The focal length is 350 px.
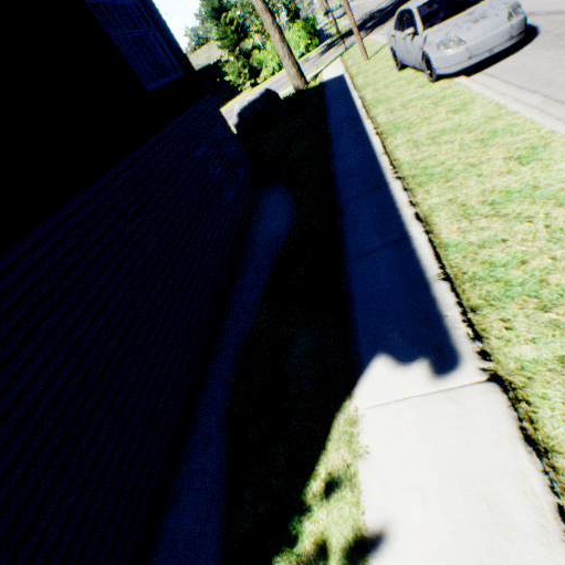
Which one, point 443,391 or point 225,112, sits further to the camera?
point 225,112

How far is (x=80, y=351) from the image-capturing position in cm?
460

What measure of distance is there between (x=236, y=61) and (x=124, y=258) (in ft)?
112

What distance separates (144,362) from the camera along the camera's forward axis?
5456mm

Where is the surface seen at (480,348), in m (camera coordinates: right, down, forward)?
(1.64, 0.54, 2.91)

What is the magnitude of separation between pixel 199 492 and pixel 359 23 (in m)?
36.8

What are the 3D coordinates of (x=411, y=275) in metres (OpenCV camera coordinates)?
(1.45, -0.08, 3.96)

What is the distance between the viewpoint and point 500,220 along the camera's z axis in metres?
3.86

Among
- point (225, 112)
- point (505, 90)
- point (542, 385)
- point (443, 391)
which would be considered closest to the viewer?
point (542, 385)

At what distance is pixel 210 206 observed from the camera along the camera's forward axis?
9158 mm

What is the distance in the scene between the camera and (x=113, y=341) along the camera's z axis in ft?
16.7

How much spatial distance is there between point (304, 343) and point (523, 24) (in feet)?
26.7

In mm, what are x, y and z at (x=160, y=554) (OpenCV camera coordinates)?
(-1454, 3246, 4322)

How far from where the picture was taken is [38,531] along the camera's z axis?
3560 mm

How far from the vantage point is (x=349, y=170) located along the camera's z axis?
7.09 m

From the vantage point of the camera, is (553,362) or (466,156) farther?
(466,156)

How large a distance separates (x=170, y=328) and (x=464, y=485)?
16.6 feet

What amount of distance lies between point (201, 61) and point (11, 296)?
54.1 meters

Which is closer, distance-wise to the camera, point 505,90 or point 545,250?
point 545,250

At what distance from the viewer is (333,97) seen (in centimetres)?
1301

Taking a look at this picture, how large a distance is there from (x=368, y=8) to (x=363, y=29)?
707 inches

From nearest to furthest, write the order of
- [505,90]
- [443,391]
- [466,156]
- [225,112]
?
[443,391]
[466,156]
[505,90]
[225,112]

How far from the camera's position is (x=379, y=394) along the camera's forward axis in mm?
3092
